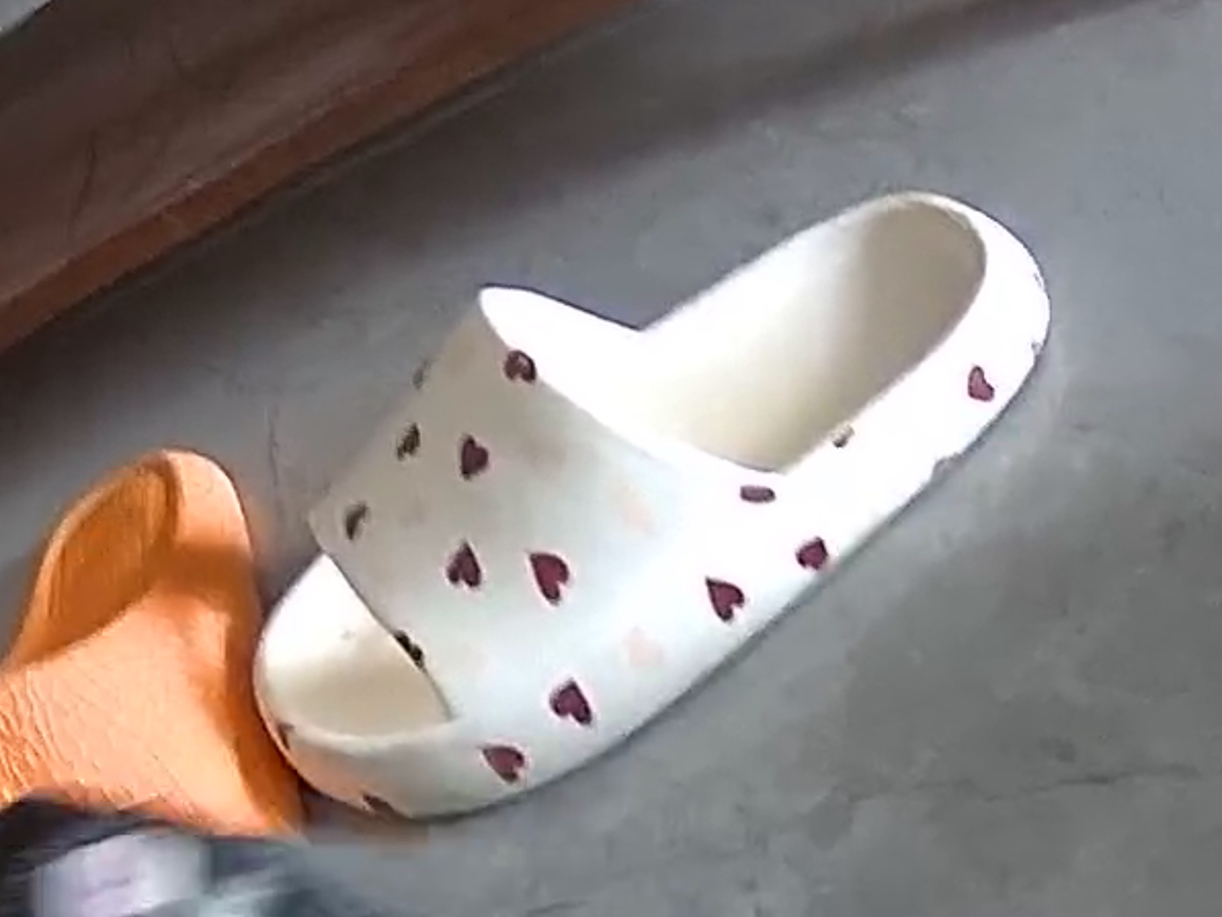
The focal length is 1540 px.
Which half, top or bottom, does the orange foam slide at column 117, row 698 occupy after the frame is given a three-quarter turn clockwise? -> bottom
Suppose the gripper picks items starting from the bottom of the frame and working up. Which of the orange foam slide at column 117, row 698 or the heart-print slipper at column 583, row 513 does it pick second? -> the heart-print slipper
